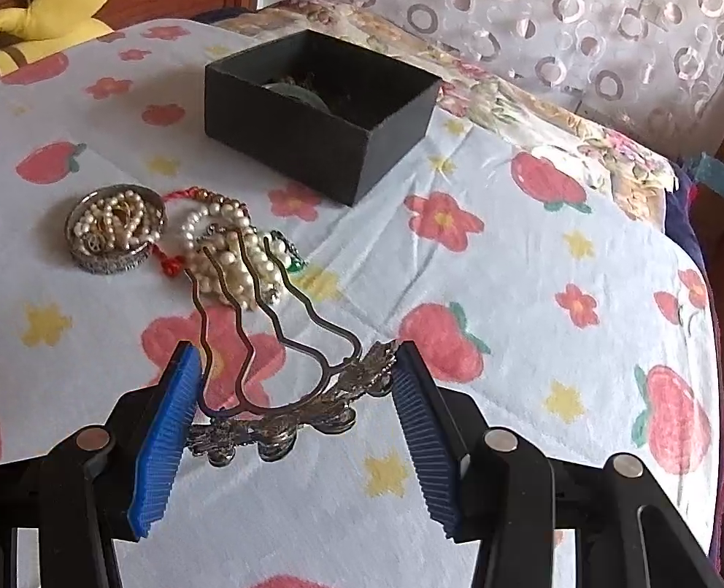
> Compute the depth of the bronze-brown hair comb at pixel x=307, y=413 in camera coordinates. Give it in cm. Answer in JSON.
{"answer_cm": 10.8}
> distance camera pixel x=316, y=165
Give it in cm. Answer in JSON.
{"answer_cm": 26.6}
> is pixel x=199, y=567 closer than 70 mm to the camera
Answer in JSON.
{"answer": false}
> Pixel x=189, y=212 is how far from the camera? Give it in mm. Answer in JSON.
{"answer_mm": 246}
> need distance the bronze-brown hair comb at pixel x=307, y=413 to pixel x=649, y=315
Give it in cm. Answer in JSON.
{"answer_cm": 28.6}
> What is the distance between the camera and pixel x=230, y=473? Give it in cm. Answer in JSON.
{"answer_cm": 16.3}
